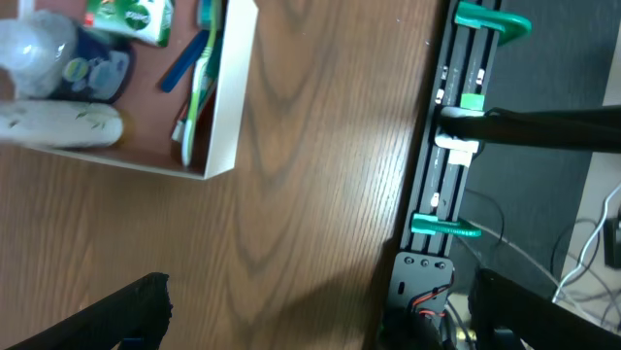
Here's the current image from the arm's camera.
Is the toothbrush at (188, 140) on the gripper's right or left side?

left

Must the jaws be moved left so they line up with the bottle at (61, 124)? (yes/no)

yes

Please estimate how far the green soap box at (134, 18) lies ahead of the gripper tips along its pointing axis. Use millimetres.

310

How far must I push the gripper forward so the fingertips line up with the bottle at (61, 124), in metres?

0.194

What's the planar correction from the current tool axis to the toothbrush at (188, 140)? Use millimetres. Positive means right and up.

[-141, -48]

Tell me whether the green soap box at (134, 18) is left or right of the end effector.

left

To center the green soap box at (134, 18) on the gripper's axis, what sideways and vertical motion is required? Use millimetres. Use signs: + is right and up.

[-196, 76]

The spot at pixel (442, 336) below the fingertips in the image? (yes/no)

yes

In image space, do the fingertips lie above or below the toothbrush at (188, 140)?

below

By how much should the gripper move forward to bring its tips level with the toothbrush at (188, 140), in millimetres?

265

